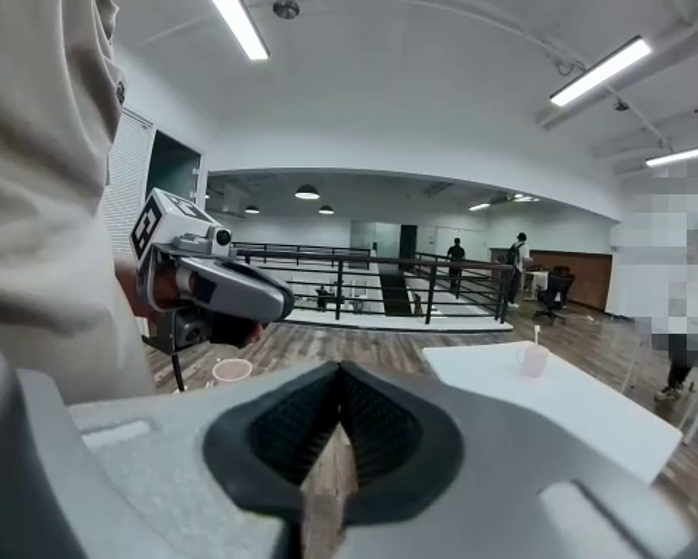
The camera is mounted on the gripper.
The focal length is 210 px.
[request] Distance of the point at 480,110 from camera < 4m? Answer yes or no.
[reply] yes
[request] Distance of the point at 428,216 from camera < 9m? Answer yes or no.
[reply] yes
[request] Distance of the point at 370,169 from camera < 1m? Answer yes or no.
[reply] no
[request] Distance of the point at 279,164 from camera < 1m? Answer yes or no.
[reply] no
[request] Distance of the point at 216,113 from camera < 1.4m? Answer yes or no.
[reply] no
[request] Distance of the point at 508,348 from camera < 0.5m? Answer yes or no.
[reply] no
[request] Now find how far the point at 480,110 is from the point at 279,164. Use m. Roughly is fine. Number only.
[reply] 3.0
